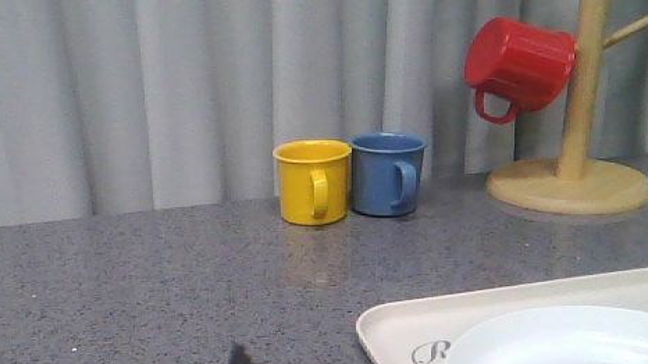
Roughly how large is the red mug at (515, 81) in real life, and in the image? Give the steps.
Actual size ~ 9.2 cm
Endpoints: (505, 123), (529, 24)
Size in the image = sqrt((529 - 505)**2 + (123 - 24)**2) = 102 px
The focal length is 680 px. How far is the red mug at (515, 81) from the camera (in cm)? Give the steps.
Distance from the camera = focal length * actual size / size in the image = 680 * 9.2 / 102 = 61.3 cm
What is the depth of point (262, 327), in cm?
49.7
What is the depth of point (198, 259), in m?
0.619
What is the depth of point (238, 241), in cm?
65.2
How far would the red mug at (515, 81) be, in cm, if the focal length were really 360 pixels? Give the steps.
Distance from the camera = focal length * actual size / size in the image = 360 * 9.2 / 102 = 32.5 cm
